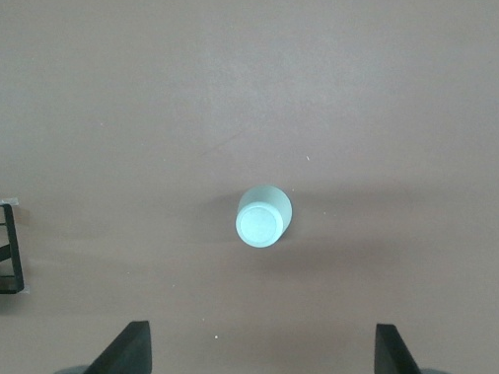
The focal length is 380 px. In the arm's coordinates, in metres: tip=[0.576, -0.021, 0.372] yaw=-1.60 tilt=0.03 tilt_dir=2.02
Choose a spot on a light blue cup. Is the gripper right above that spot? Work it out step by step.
Light blue cup: pixel (264, 209)
Going straight down, the gripper lands at: (288, 204)
Error right in the picture ~ -0.025 m
Error up in the picture ~ 0.005 m
Picture right, in the arm's axes = (cos(yaw), sin(yaw)) = (cos(-1.60), sin(-1.60)) = (-0.029, -1.000)
Picture up, in the arm's axes = (-sin(yaw), cos(yaw)) = (1.000, -0.029)
Move = error right * picture right + error up * picture up = -0.025 * (-0.029, -1.000) + 0.005 * (1.000, -0.029) = (0.006, 0.025) m
Target = tip + move = (0.576, -0.021) + (0.006, 0.025) = (0.582, 0.004) m
Length of the move = sqrt(0.006**2 + 0.025**2) = 0.026 m
Lined up (within 0.02 m)? 0.026 >= 0.02, so no
